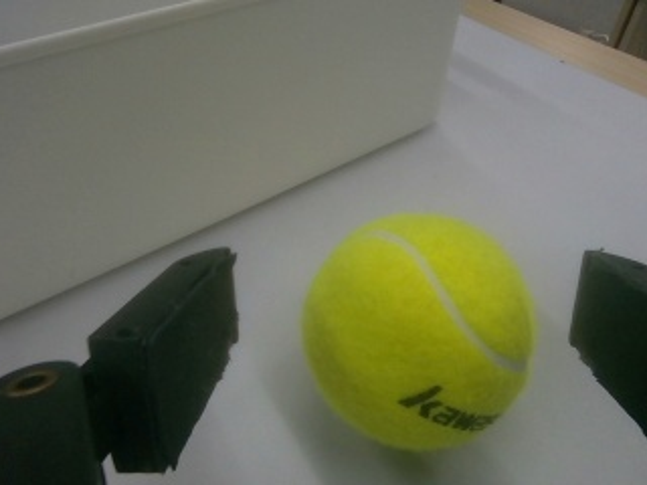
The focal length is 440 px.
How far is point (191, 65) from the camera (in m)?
0.146
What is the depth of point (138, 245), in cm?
18.0
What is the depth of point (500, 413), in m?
0.113
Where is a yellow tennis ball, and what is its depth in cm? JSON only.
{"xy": [419, 318], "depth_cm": 10.0}
